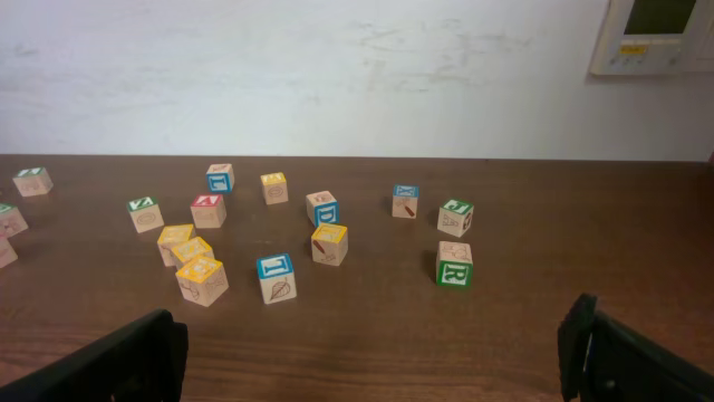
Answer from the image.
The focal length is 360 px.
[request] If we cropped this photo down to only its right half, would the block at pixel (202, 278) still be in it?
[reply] no
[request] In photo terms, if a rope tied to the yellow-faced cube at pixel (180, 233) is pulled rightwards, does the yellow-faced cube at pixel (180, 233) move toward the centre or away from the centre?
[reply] toward the centre
